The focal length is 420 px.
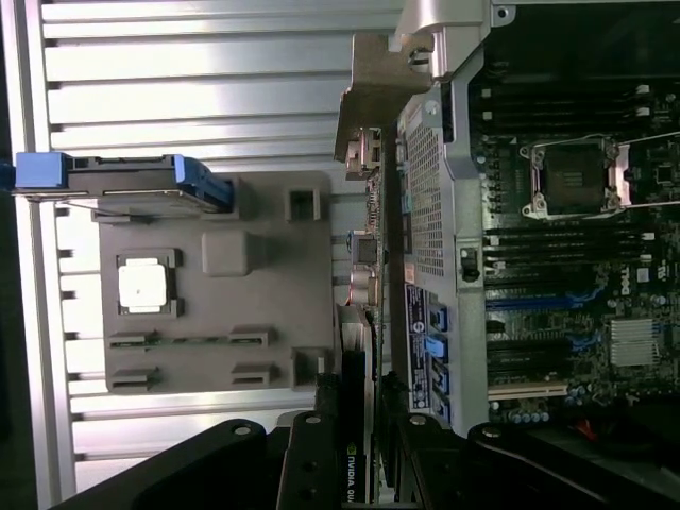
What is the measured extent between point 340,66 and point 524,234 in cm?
23.8

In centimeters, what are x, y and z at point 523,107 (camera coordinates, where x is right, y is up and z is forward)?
(17.3, 14.3, 38.9)

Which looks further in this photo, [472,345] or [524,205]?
[524,205]

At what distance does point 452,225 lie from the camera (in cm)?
24.6

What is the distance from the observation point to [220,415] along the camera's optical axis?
0.41m

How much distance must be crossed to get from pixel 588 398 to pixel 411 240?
0.24 metres

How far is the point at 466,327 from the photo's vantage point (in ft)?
0.80

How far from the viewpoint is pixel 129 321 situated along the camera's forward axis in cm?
39.0

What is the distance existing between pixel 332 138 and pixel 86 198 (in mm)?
227

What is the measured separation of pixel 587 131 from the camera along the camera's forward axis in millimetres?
392

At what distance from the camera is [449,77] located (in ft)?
0.82

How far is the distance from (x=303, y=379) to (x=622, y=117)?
1.266 feet

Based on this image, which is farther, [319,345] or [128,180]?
[319,345]

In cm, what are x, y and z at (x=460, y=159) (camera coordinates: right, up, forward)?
(7.3, 6.0, 25.2)

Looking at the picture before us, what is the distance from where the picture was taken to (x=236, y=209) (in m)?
0.36

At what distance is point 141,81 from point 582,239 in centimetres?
44.9

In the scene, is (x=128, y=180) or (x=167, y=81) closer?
(x=128, y=180)

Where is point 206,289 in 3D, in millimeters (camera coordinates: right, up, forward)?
(-126, -28, 398)

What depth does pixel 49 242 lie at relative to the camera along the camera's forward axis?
0.40 metres

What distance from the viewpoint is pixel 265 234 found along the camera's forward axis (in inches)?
15.75

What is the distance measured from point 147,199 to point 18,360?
277 millimetres
